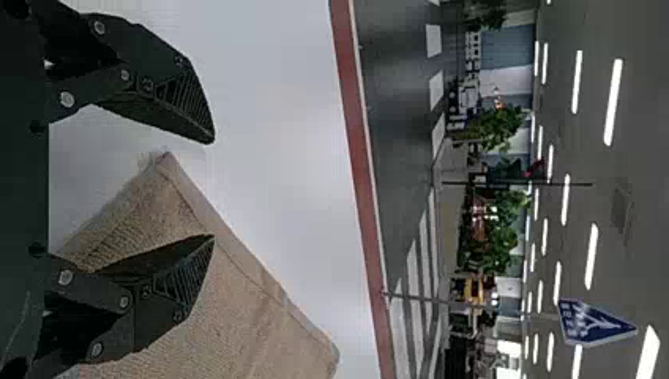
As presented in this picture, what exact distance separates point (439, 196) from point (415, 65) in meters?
2.921

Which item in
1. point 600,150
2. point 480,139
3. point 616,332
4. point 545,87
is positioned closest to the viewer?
point 616,332

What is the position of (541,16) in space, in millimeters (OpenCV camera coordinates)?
(6906, -5713, 11267)

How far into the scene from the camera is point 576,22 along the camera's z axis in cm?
709.1

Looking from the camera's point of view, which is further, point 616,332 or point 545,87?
point 545,87

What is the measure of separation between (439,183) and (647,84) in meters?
3.328

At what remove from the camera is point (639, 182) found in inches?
161.69

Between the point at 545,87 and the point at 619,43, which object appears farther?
the point at 545,87

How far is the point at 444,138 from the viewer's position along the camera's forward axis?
8019 mm

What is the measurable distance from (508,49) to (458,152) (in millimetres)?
7167

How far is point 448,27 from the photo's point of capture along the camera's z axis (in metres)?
8.637

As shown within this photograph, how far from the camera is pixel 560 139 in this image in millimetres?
8417

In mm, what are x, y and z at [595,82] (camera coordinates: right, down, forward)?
(4484, -1807, 5811)

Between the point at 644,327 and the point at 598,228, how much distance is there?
2.017m

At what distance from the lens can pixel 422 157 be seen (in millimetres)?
5498

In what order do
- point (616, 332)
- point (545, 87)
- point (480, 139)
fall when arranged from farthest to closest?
point (545, 87) → point (480, 139) → point (616, 332)

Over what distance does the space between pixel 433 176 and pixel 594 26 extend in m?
3.836

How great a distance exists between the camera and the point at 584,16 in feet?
21.590

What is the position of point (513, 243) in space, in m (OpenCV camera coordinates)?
(5.383, 1.682, 10.229)

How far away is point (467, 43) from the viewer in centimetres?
1324.3

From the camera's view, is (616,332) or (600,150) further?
(600,150)

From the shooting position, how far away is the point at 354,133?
282.6 cm

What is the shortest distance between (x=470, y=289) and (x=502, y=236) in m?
3.313
